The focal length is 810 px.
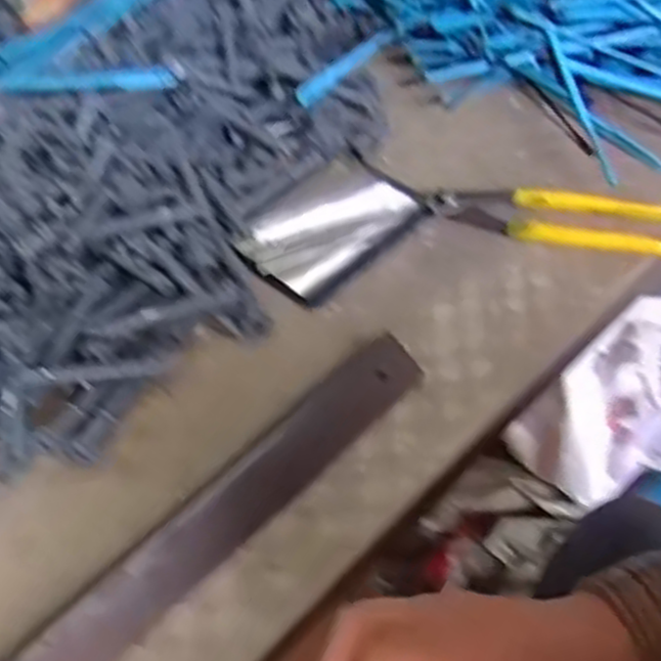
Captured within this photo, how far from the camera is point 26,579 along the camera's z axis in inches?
18.33

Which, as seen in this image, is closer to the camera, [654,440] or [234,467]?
[234,467]

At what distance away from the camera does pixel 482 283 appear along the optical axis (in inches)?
21.48

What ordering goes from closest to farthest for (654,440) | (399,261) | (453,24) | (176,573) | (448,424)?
(176,573)
(448,424)
(399,261)
(453,24)
(654,440)

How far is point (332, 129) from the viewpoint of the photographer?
2.155 ft

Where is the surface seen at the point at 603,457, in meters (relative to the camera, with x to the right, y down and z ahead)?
(0.320, 0.150, 0.948)

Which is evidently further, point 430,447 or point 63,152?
point 63,152

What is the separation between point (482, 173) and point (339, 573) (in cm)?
34.3

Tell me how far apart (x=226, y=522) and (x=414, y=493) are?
0.107 meters

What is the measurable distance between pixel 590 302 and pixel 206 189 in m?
0.297

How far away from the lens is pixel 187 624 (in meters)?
0.434

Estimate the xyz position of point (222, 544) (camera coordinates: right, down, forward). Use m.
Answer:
(-0.060, 0.119, 0.454)

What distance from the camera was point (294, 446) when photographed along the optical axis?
47.8 centimetres

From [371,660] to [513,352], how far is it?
0.251 m

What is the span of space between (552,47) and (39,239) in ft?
1.298

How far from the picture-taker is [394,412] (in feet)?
1.623

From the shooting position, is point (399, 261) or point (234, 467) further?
point (399, 261)

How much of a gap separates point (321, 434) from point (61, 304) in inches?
8.34

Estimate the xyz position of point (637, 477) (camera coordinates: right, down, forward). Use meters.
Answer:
(0.390, 0.186, 1.022)

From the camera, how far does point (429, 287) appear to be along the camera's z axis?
21.84 inches

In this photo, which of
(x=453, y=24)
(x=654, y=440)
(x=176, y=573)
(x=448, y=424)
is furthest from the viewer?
(x=654, y=440)

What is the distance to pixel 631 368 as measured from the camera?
896 mm

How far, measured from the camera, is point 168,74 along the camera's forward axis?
65.5 centimetres
